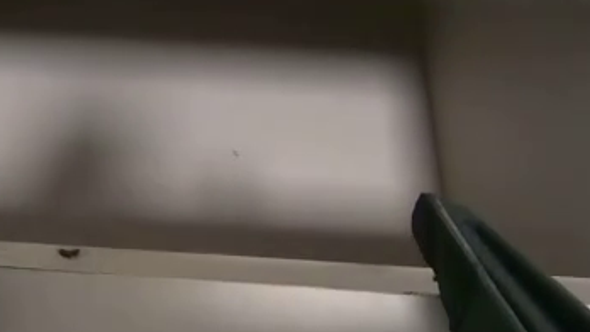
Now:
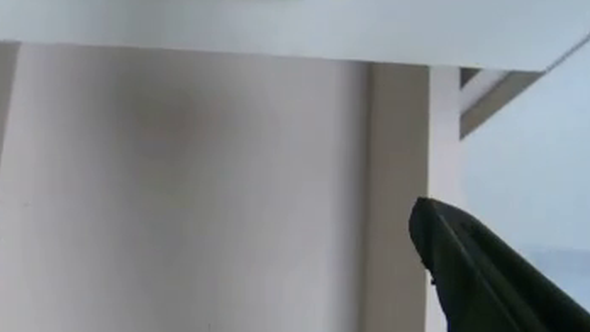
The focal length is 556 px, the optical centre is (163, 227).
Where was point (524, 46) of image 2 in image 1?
out of view
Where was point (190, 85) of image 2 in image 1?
[161, 112]
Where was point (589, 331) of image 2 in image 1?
on the gripper
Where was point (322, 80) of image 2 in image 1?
[354, 103]
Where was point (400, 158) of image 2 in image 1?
[554, 189]
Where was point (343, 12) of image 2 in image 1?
out of view
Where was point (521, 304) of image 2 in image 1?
on the gripper
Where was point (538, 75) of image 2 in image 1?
out of view
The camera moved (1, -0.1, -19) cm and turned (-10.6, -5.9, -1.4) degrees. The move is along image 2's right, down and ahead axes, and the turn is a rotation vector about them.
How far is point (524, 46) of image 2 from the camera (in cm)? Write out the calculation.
In image 1: out of view, so can't triangulate
Depth by eye ≈ 28.6 cm
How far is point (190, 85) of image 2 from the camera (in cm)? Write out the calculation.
In image 1: (161, 112)
Lens distortion: small
With the camera's turn undone = (161, 112) rotated by (10.6, 5.9, 1.4) degrees = (224, -1)
Disparity in y = -1 − 85 = -86 px
Pixels from centre = -1 − 227 = -228 px
Depth = (focal length × move down − pixels from centre × move ahead) ÷ disparity = (556 × (-0.1) − (-228) × (-19)) ÷ (-86) = (-55.6 − 4332) ÷ (-86) = -4387.6 ÷ (-86) = 51.0 cm
